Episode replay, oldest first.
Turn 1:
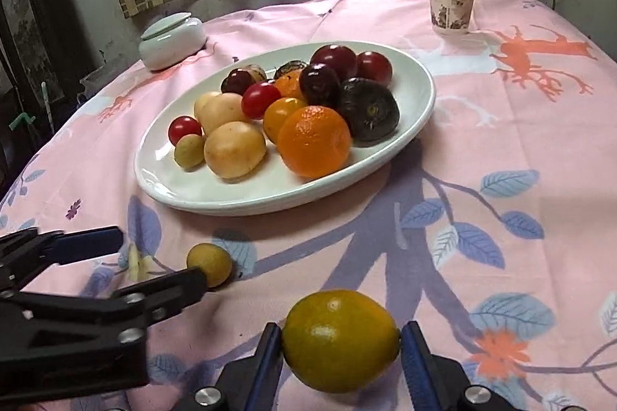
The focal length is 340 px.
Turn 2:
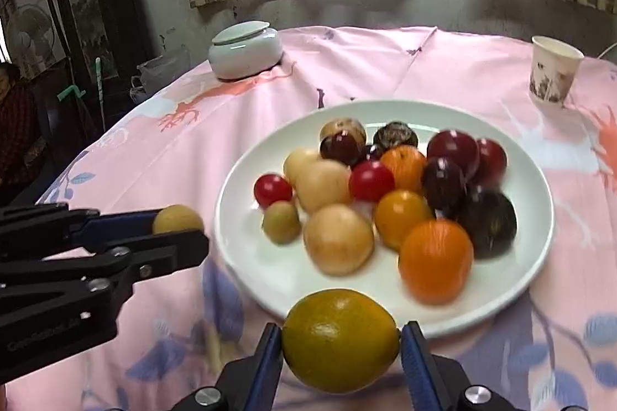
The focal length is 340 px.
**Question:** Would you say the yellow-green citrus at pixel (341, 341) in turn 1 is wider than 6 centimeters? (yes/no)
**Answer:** no

